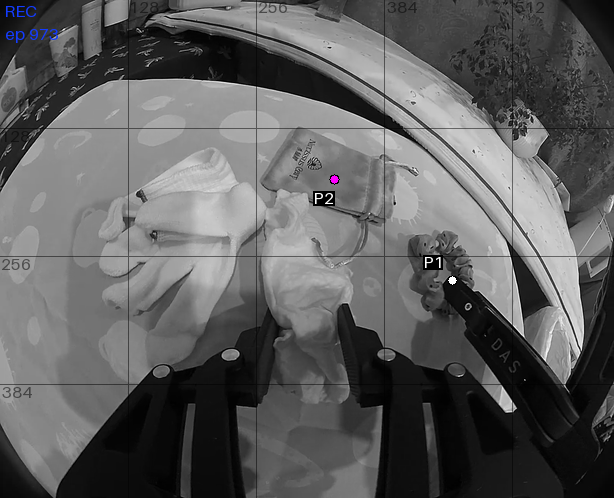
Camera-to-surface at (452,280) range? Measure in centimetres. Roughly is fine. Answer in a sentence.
It's roughly 15 centimeters from the lens.

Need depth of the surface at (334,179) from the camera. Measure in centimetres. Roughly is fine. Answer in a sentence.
It's about 18 centimeters away.

